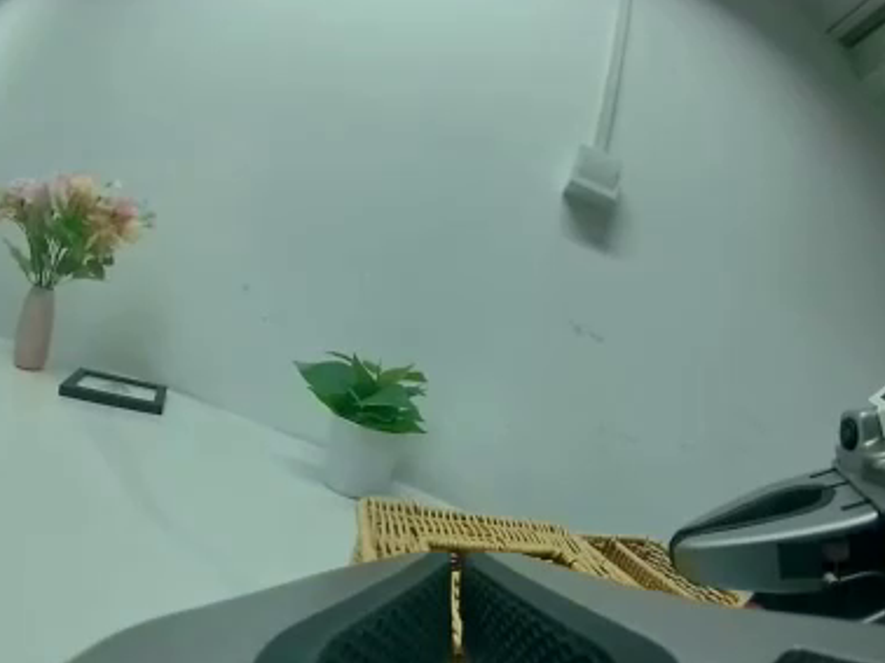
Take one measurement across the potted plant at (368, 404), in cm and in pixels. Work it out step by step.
True size ≈ 16.8 cm
Opposite edges: (357, 357), (389, 485)
Apparent size = √((389 − 357)² + (485 − 357)²) = 132 px
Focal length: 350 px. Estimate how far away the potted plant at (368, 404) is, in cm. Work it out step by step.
Depth = focal length × true size ÷ apparent size = 350 × 16.8 ÷ 132 = 44.5 cm
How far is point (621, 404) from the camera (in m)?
0.60
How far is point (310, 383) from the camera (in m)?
0.41
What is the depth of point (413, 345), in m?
0.58
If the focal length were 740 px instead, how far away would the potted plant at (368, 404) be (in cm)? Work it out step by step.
Depth = focal length × true size ÷ apparent size = 740 × 16.8 ÷ 132 = 94.2 cm
